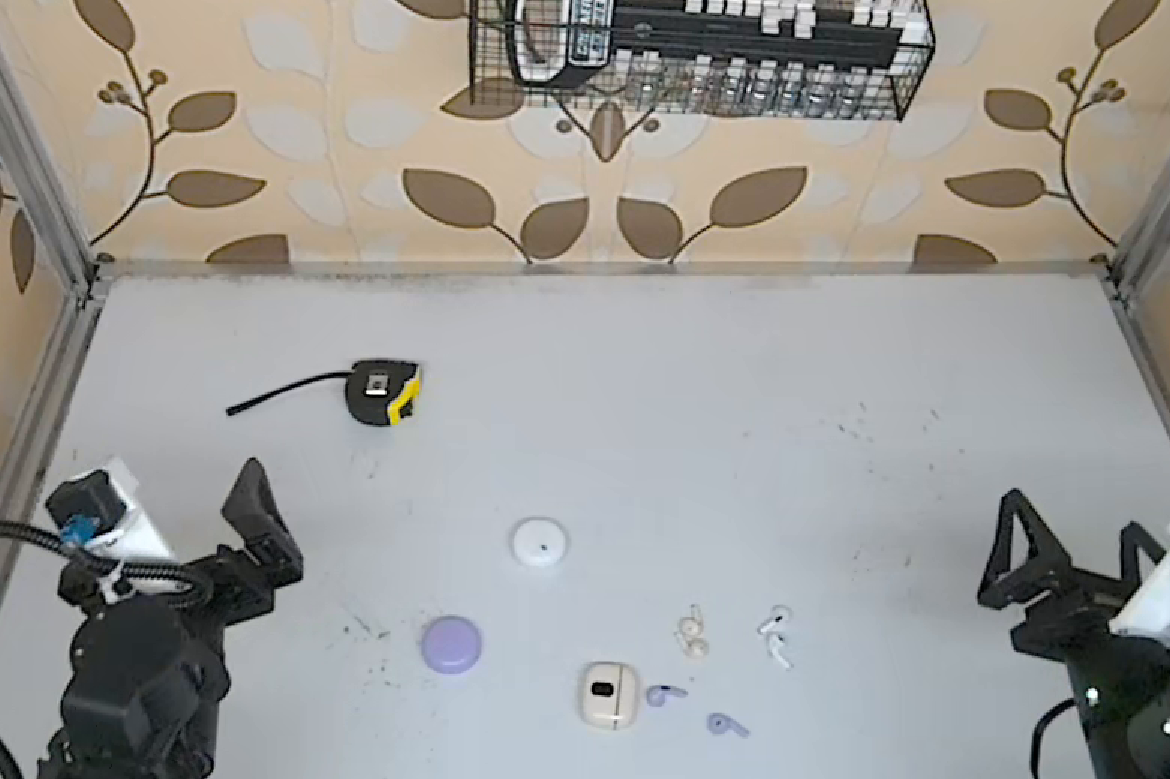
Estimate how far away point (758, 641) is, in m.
0.942
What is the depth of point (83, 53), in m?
1.050
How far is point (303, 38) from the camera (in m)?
1.038
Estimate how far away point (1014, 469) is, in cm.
107.4
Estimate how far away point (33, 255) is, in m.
1.203
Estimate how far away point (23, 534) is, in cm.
61.0
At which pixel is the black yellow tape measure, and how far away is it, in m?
(375, 391), 1.077 m
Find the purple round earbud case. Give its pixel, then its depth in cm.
(450, 644), 94.0 cm
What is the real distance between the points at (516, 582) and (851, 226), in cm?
55.6
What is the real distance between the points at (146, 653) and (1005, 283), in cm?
101.9
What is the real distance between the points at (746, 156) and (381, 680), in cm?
63.4
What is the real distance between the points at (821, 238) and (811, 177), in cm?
9.0
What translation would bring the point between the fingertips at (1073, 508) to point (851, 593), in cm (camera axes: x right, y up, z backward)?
-8.4, -10.2, -22.9
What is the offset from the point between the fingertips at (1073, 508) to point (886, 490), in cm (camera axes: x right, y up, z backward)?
-3.0, -1.8, -30.4
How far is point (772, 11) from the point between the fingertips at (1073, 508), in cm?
41.7
